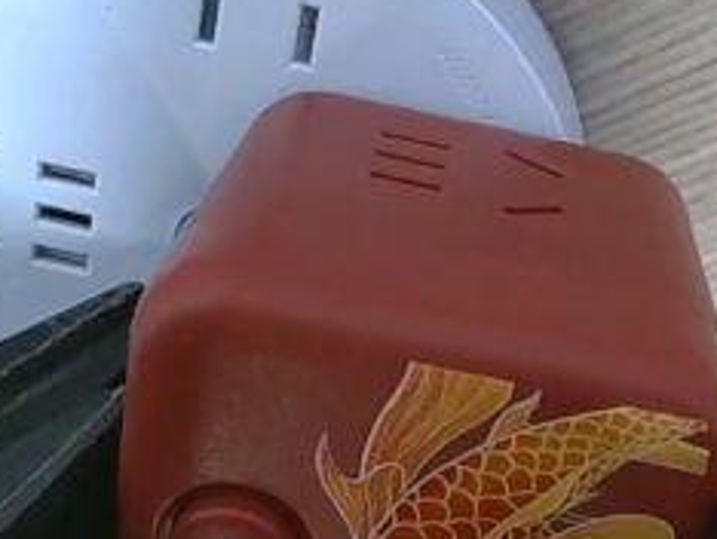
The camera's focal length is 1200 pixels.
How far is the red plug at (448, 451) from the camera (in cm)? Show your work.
Physical size ≈ 5.4 cm
Endpoints: (130, 384), (712, 508)
Size in the image = √((712 − 130)² + (508 − 384)²) = 595 px
Distance = focal length × physical size ÷ size in the image = 1200 × 5.4 ÷ 595 = 10.9 cm
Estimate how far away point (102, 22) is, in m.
0.15
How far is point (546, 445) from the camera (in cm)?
10.6
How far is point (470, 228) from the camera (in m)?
0.12
